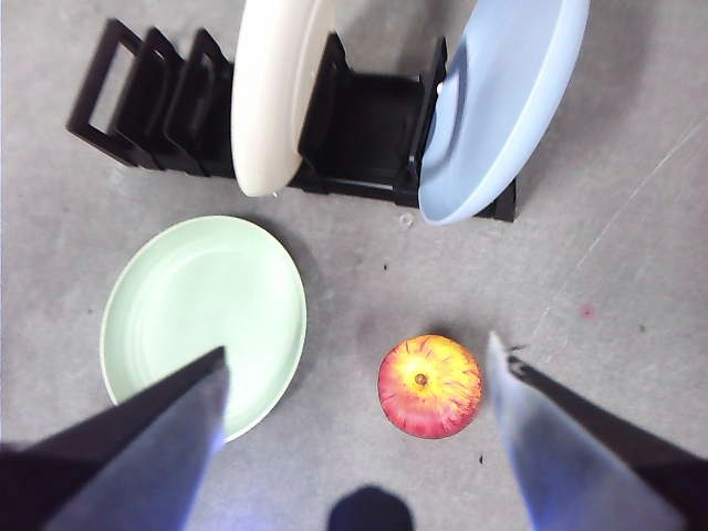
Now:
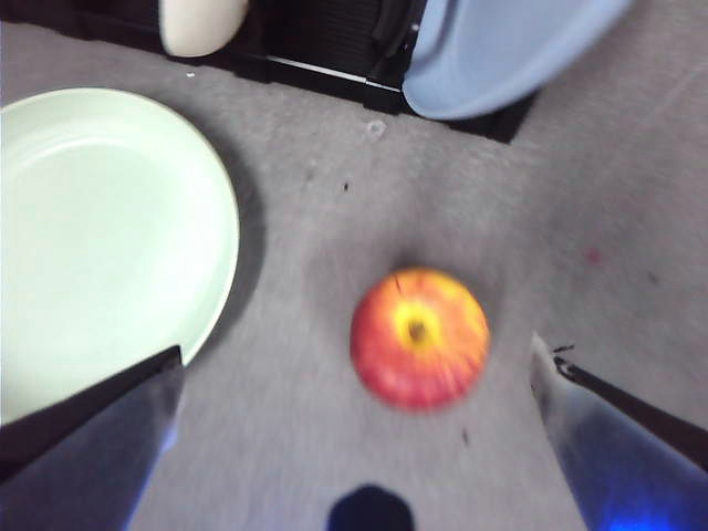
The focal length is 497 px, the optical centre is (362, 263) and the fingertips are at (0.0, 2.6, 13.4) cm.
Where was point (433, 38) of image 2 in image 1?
[443, 148]
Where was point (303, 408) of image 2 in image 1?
[359, 434]
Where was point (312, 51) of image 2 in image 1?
[354, 170]
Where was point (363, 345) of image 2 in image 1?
[383, 390]
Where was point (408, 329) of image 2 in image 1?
[413, 378]
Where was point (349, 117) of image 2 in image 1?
[386, 213]
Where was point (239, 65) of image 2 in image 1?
[306, 185]
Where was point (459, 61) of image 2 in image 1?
[460, 165]
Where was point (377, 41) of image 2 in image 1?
[402, 155]
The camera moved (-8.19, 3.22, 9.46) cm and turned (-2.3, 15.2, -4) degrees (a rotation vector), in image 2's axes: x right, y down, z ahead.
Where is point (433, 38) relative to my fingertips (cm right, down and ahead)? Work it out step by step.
Same point in image 1: (443, 148)
Lens distortion: small
With the camera's turn undone = (443, 148) rotated by (2.3, -15.2, 4) degrees = (319, 129)
Parallax in x = 319 - 433 = -114 px
Pixels from centre = 319 - 362 = -43 px
Depth = (focal length * move right - pixels from centre * move ahead) / parallax = (497 * (-8.19) - (-43) * 9.46) / (-114) = (-4070.43 - (-406.78)) / (-114) = -3663.65 / (-114) = 32.1 cm
Right of the camera = (x - centre x) * depth / focal length = (433 - 362) * 32.1 / 497 = 4.6 cm
Down from the camera = (y - centre y) * depth / focal length = (38 - 263) * 32.1 / 497 = -14.5 cm
From the fingertips = (right, down, depth) - fingertips = (4.6, -14.5, 32.1) - (0.0, 2.6, 13.4) = (4.6, -17.1, 18.7) cm
Between the fingers? no
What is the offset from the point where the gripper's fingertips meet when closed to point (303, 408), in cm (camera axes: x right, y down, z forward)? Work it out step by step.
Same point in image 1: (359, 434)
Lens distortion: small
With the camera's turn undone = (359, 434) rotated by (2.3, -15.2, 4) degrees = (213, 413)
Parallax in x = 213 - 303 = -90 px
Pixels from centre = 213 - 362 = -149 px
Depth = (focal length * move right - pixels from centre * move ahead) / parallax = (497 * (-8.19) - (-149) * 9.46) / (-90) = (-4070.43 - (-1409.54)) / (-90) = -2660.89 / (-90) = 29.6 cm
Right of the camera = (x - centre x) * depth / focal length = (303 - 362) * 29.6 / 497 = -3.5 cm
Down from the camera = (y - centre y) * depth / focal length = (408 - 263) * 29.6 / 497 = 8.6 cm
From the fingertips = (right, down, depth) - fingertips = (-3.5, 8.6, 29.6) - (0.0, 2.6, 13.4) = (-3.5, 6.0, 16.2) cm
Between the fingers? no
